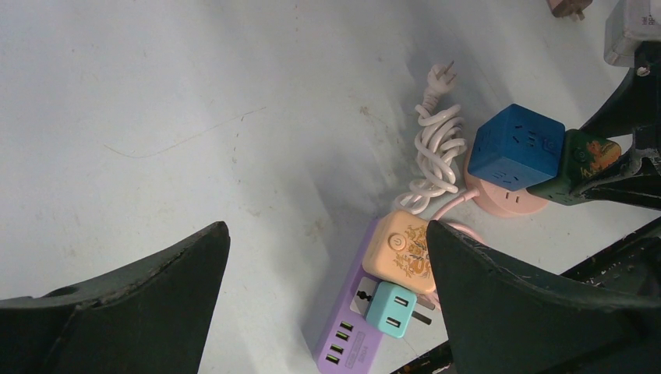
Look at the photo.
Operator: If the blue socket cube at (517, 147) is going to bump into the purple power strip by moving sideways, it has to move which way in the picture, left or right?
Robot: Left
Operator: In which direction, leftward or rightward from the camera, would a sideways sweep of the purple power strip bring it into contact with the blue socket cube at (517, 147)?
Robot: Rightward
